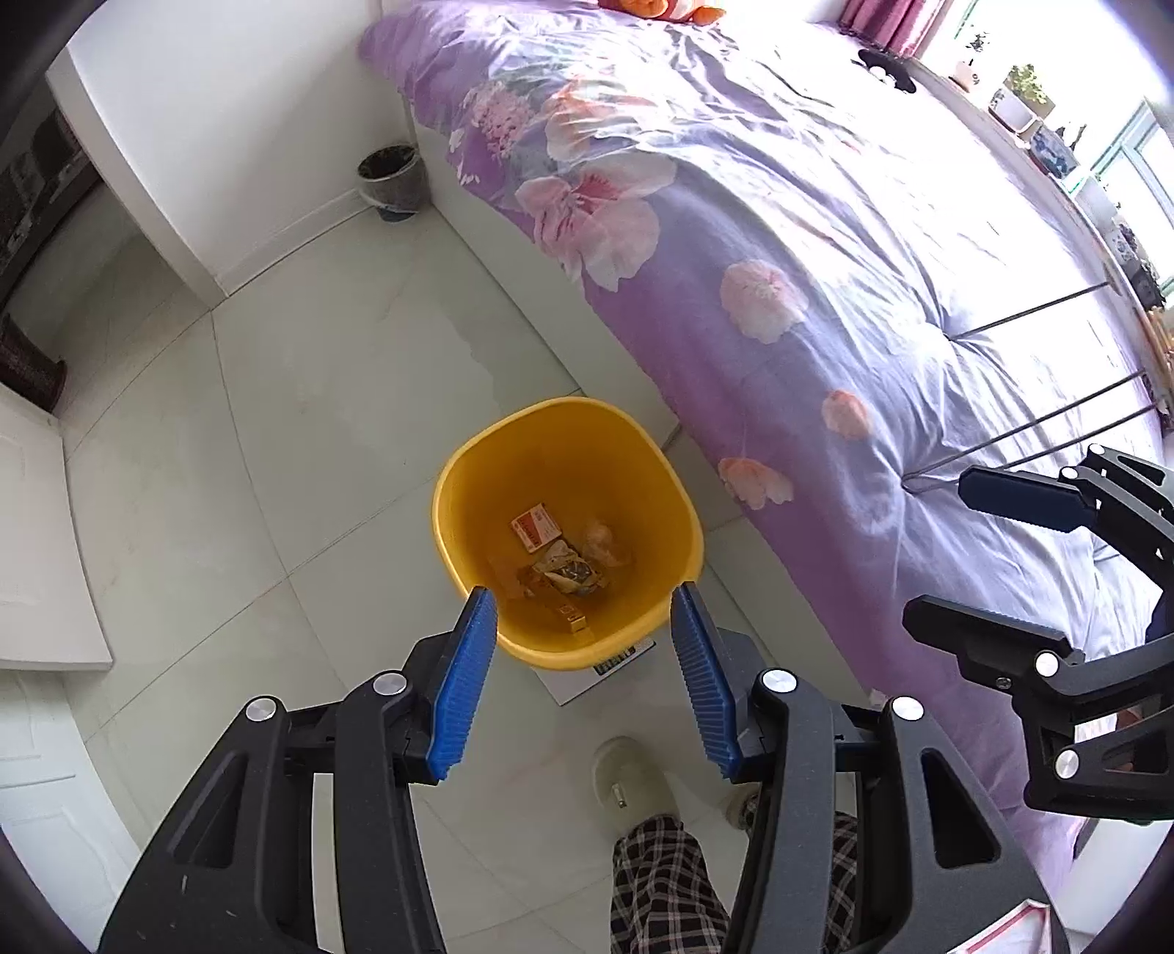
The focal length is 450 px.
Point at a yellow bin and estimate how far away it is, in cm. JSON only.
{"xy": [572, 455], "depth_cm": 51.7}
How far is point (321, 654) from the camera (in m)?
0.661
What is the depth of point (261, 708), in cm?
6.1
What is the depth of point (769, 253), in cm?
34.0
